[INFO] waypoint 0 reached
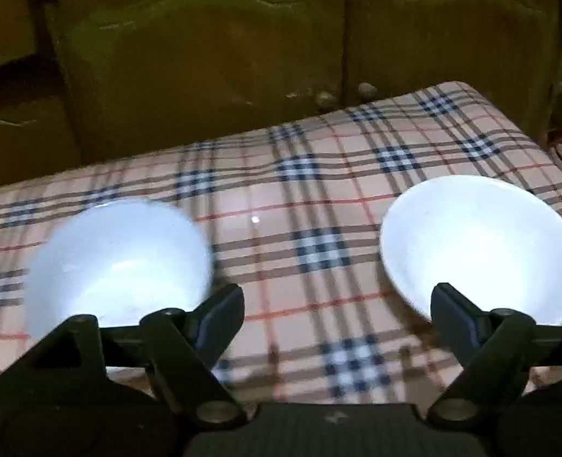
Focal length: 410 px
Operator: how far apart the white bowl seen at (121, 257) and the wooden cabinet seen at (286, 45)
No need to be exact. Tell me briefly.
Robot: 13 inches or so.
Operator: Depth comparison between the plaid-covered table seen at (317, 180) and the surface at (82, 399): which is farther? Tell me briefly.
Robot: Looks like the plaid-covered table seen at (317, 180).
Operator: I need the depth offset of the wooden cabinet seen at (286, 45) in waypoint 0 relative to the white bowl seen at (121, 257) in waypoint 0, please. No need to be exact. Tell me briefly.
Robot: 7 inches behind.
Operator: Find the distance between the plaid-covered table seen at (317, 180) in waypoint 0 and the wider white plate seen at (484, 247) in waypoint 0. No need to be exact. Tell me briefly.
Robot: They're about 6 inches apart.
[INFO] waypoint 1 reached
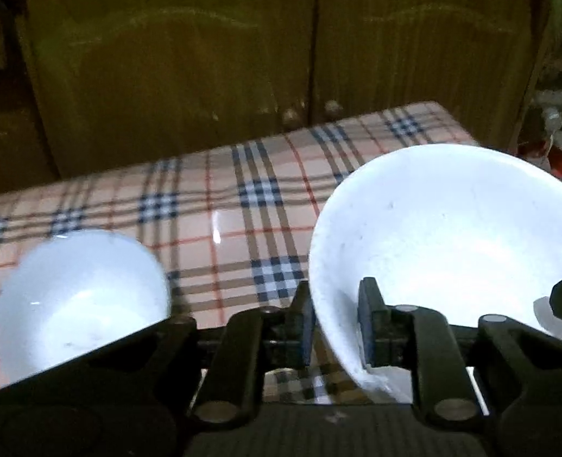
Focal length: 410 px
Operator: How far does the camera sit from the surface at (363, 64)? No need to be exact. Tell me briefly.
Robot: Somewhere near 19 inches.
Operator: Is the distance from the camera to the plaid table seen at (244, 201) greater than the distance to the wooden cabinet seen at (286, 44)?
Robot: No.
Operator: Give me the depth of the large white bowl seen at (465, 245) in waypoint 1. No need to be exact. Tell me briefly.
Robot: The depth is 8 inches.
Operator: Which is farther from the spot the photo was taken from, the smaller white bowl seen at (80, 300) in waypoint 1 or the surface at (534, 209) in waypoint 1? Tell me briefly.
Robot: The smaller white bowl seen at (80, 300) in waypoint 1 is deeper.
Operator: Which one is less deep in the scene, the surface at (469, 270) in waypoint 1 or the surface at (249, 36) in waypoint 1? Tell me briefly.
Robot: Going with the surface at (469, 270) in waypoint 1.
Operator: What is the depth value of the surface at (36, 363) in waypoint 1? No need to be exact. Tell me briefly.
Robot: Roughly 9 inches from the viewpoint.
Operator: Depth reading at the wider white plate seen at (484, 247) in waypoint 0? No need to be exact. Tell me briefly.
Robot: Looks like 11 inches.
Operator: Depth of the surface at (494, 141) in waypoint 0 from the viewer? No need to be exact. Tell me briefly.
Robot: I'd estimate 15 inches.
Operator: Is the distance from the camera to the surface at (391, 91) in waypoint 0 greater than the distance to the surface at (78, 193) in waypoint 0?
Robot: Yes.
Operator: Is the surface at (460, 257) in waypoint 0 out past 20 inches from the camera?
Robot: No.
